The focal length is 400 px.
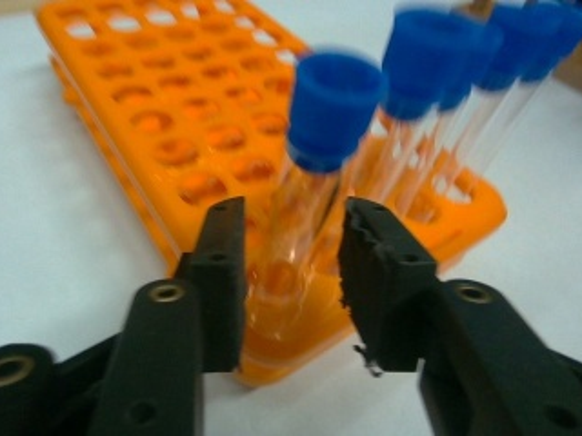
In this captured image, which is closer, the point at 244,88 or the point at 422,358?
the point at 422,358

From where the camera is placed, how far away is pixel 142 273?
171 millimetres

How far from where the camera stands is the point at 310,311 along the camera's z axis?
0.125 meters

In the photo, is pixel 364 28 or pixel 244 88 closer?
pixel 244 88

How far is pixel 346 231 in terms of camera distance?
0.098 m

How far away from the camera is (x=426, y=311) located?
76 millimetres

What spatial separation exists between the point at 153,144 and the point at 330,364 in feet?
0.371

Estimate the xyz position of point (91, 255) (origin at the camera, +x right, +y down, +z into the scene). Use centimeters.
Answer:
(-9.1, 1.7, 17.2)

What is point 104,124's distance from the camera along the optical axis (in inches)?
6.38

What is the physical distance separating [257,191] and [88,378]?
94 millimetres

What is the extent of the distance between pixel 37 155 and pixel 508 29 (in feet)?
0.719

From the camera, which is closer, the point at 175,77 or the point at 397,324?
the point at 397,324

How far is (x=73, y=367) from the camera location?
0.062 m

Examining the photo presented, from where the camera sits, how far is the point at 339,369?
0.523 feet

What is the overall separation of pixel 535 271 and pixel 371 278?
167 mm

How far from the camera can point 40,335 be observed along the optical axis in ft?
0.479

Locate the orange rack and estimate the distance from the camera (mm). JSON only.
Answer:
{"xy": [173, 117], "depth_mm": 168}

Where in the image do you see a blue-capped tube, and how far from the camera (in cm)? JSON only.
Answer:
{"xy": [310, 191], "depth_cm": 7.6}

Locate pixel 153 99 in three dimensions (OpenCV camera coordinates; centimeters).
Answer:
(-6.2, -5.4, 17.4)
